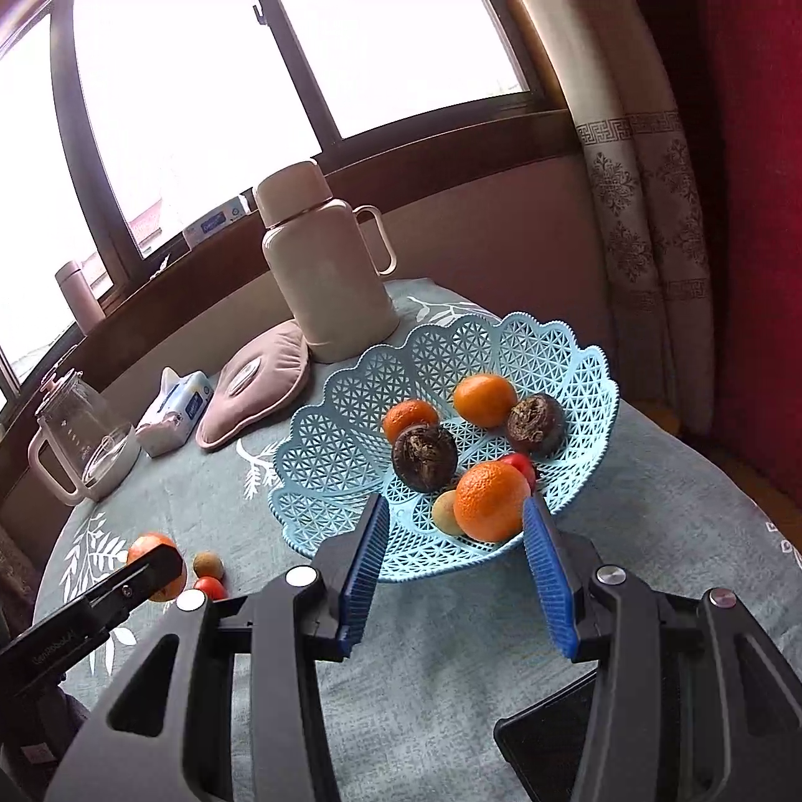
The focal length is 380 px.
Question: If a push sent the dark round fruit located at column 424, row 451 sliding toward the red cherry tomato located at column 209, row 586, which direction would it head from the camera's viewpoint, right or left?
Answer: left

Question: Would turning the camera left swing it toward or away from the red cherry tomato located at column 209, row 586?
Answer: toward

